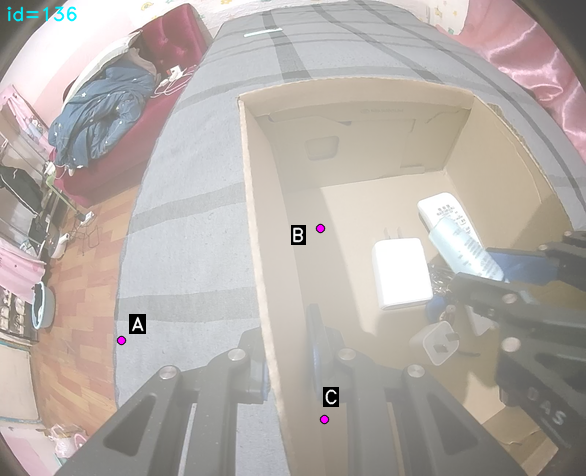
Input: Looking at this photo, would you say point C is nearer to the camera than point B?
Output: Yep
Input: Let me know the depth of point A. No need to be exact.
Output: 192 mm
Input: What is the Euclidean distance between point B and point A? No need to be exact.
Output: 254 mm
